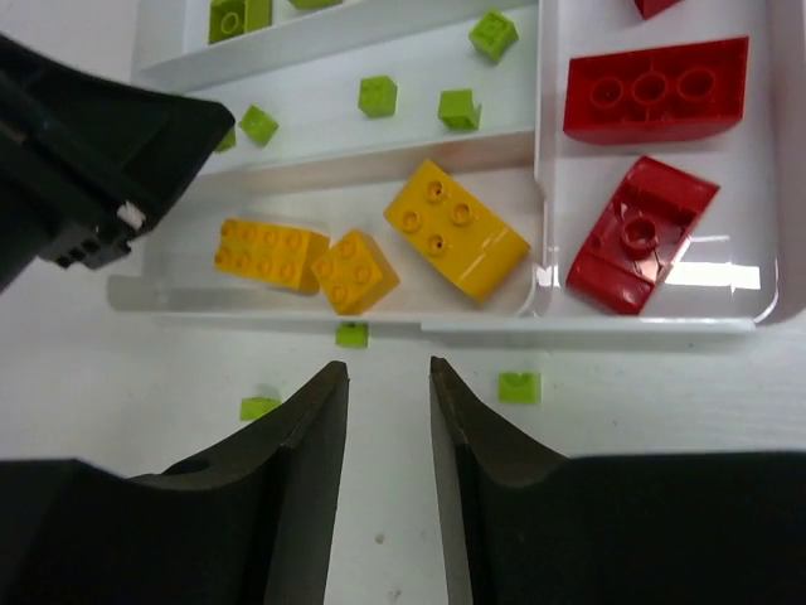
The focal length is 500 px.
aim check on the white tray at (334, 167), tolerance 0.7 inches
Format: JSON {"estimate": false}
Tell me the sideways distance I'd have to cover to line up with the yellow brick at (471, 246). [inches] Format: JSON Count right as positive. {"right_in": 1.3}
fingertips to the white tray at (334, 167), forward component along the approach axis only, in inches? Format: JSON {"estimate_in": 5.3}
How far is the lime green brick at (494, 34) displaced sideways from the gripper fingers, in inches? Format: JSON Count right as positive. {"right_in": 1.9}
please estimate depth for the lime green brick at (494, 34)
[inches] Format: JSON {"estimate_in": 9.1}
